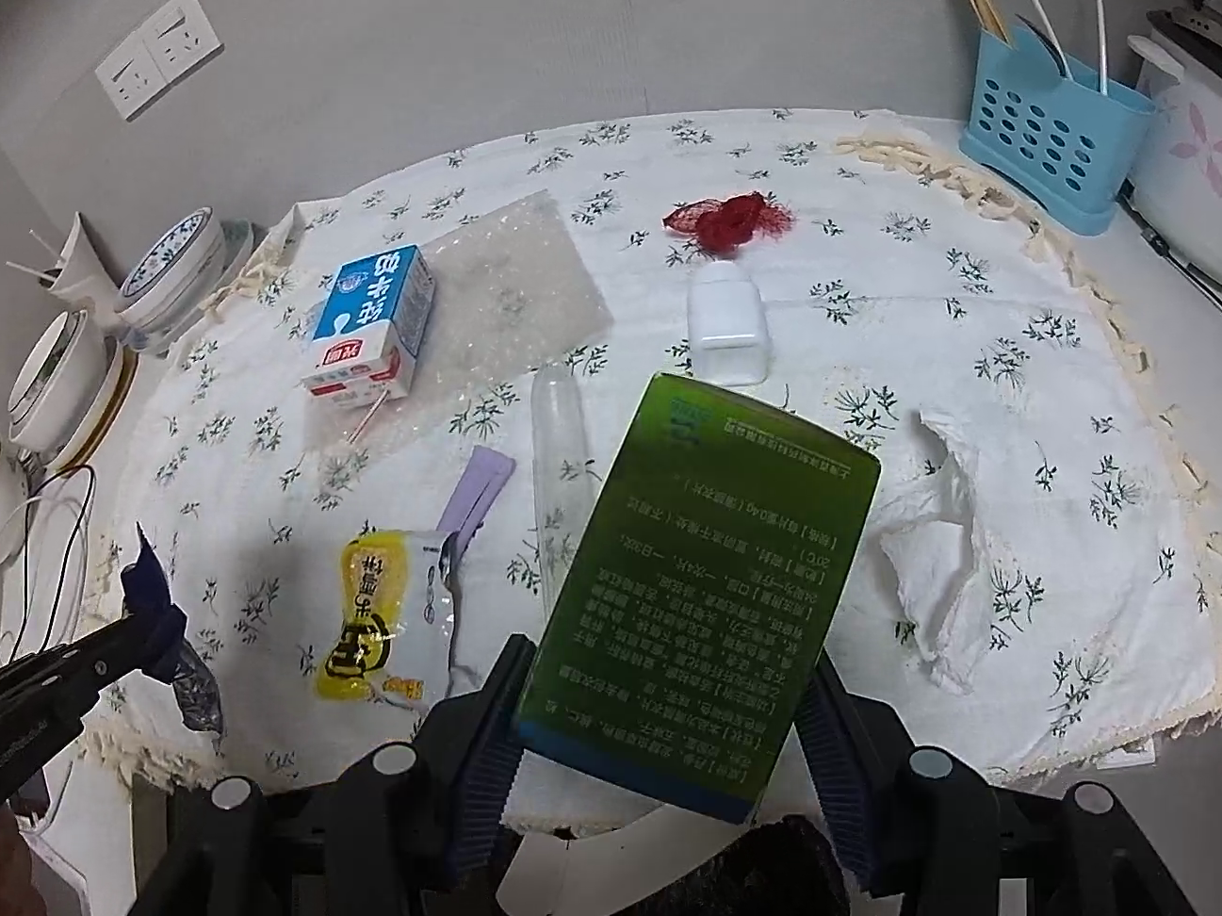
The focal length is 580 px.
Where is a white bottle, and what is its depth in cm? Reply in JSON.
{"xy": [725, 328], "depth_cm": 28.7}
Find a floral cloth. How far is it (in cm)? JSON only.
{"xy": [903, 302], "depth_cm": 33.2}
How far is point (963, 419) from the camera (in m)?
0.293
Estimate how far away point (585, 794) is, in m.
0.232
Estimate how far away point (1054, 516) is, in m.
0.262
